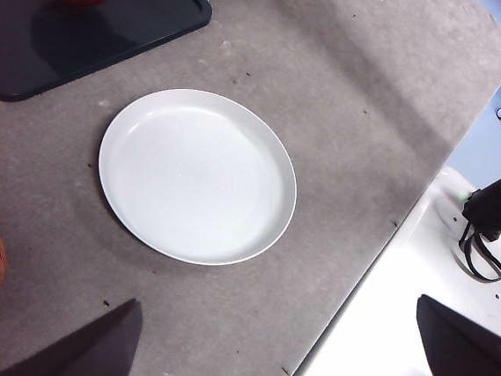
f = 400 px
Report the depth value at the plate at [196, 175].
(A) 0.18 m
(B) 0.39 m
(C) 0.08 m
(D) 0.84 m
B

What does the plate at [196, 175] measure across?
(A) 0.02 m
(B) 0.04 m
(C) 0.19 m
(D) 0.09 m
C

